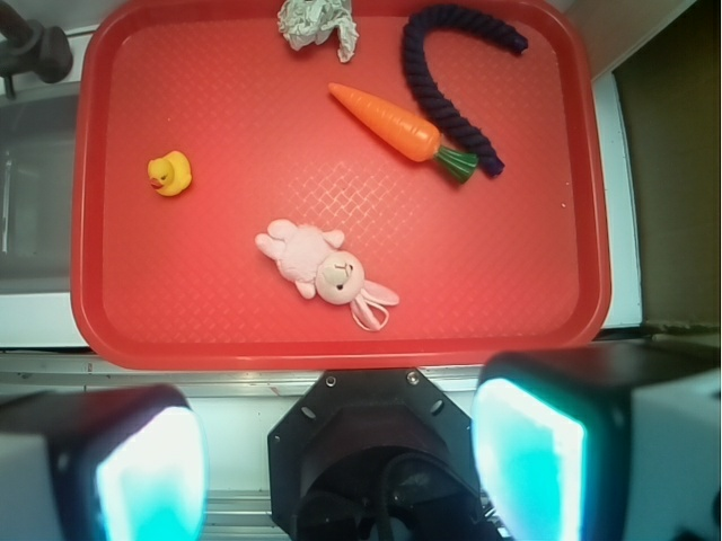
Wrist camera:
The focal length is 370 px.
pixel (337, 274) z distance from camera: 25.1 cm
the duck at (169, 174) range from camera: 27.0 cm
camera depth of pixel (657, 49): 26.1 cm
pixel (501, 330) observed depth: 28.2 cm
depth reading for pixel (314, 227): 28.5 cm
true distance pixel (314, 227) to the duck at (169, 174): 11.3 cm
